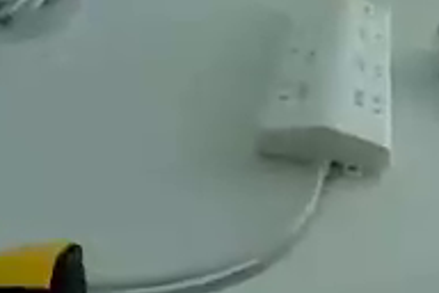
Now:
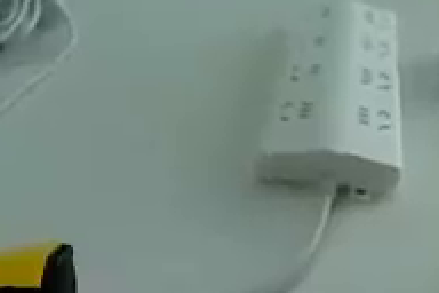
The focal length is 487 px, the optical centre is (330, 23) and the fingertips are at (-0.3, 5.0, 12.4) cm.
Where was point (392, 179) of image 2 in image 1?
[382, 159]
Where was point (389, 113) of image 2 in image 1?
[381, 98]
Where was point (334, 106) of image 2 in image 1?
[331, 88]
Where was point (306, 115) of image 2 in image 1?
[304, 95]
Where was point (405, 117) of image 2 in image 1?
[395, 104]
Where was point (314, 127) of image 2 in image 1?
[310, 106]
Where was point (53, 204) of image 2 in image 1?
[55, 170]
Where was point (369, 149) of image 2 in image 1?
[362, 130]
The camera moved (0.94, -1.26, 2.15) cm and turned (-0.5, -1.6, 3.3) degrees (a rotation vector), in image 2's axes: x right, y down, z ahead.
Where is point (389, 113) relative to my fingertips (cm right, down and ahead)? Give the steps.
Same point in image 1: (381, 98)
Lens distortion: small
Without the rotation = (381, 98) rotated by (0.5, 1.6, -3.3) degrees = (399, 90)
Parallax in y = 90 - 113 = -23 px
Pixels from centre = 90 - 23 = 67 px
Depth = (focal length × move down - pixels from centre × move ahead) / parallax = (487 × (-1.26) - 67 × 2.15) / (-23) = (-613.62 - 144.05) / (-23) = -757.67 / (-23) = 32.9 cm
Right of the camera = (x - centre x) × depth / focal length = (389 - 330) × 32.9 / 487 = 4.0 cm
Down from the camera = (y - centre y) × depth / focal length = (113 - 23) × 32.9 / 487 = 6.1 cm
Offset = (right, down, depth) - fingertips = (4.0, 6.1, 32.9) - (-0.3, 5.0, 12.4) = (4.3, 1.1, 20.5) cm
Between the fingers? no
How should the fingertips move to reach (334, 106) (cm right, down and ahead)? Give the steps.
Same point in image 1: (331, 88)
Lens distortion: small
Without the rotation = (331, 88) rotated by (0.5, 1.6, -3.3) degrees = (348, 83)
Parallax in y = 83 - 106 = -23 px
Pixels from centre = 83 - 23 = 60 px
Depth = (focal length × move down - pixels from centre × move ahead) / parallax = (487 × (-1.26) - 60 × 2.15) / (-23) = (-613.62 - 129) / (-23) = -742.62 / (-23) = 32.3 cm
Right of the camera = (x - centre x) × depth / focal length = (334 - 330) × 32.3 / 487 = 0.3 cm
Down from the camera = (y - centre y) × depth / focal length = (106 - 23) × 32.3 / 487 = 5.5 cm
Offset = (right, down, depth) - fingertips = (0.3, 5.5, 32.3) - (-0.3, 5.0, 12.4) = (0.6, 0.5, 19.9) cm
Between the fingers? no
